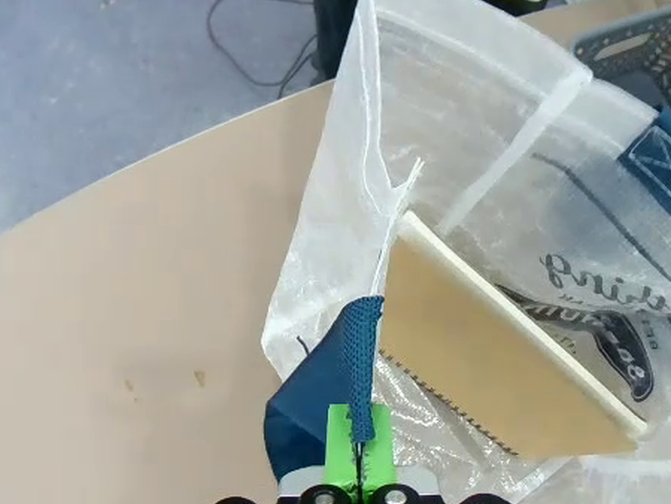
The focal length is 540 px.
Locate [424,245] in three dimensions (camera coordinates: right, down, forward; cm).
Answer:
(4.9, -0.4, 29.6)

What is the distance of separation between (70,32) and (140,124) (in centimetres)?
44.6

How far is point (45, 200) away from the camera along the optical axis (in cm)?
129.3

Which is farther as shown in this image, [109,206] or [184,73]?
[184,73]

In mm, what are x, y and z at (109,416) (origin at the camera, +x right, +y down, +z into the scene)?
(-184, 131, 399)

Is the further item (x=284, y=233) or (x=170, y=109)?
(x=170, y=109)

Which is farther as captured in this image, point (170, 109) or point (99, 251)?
point (170, 109)

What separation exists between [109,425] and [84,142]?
1153 mm

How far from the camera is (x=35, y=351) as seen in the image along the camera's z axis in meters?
0.405

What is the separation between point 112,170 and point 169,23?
487 millimetres

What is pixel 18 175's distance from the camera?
1.304 m

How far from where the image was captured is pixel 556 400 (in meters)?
0.322

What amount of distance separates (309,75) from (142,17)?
55.4cm

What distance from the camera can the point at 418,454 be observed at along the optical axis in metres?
0.408

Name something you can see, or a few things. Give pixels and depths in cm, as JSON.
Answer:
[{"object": "tan spiral notebook", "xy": [509, 363], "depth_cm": 32.5}]

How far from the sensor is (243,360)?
0.420m

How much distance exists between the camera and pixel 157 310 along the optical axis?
16.68 inches

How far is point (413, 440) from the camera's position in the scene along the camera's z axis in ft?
1.349
